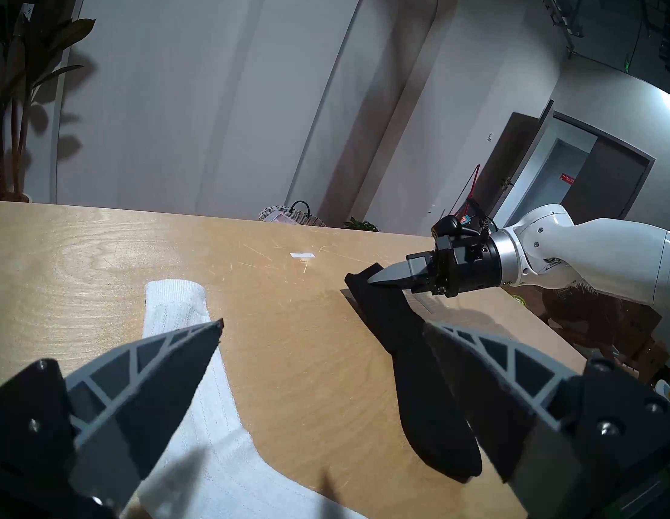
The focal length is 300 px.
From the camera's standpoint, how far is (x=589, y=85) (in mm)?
3080

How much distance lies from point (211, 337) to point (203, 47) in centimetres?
173.2

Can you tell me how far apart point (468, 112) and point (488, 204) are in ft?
6.210

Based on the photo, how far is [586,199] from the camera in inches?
128.80

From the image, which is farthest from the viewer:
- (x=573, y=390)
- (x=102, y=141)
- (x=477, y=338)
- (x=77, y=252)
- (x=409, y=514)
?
(x=102, y=141)

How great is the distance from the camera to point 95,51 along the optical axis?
1.030m

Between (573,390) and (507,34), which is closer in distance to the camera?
(573,390)

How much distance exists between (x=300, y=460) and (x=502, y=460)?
0.187 m

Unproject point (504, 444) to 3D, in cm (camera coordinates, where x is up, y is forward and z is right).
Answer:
(-4.8, 6.9, 4.4)

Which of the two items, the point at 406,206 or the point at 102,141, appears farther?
the point at 406,206

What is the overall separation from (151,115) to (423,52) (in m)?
1.910

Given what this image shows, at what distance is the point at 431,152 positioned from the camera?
247.4cm

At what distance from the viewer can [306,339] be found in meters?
0.322

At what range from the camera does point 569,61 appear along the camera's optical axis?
321.2 cm

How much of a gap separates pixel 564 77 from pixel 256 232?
4958 millimetres

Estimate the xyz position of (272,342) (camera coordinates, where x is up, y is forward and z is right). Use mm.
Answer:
(-85, 300, -64)

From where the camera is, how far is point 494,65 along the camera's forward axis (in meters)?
2.256

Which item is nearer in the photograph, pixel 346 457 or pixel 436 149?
pixel 346 457

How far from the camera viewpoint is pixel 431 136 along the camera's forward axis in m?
2.350

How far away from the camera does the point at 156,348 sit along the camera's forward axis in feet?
0.266

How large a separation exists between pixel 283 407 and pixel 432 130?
2.532 m

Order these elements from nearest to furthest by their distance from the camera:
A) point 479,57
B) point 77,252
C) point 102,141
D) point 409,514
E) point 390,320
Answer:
point 409,514
point 77,252
point 390,320
point 102,141
point 479,57

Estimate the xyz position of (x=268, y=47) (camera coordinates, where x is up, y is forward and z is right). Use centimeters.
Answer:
(106.4, 133.1, -33.0)
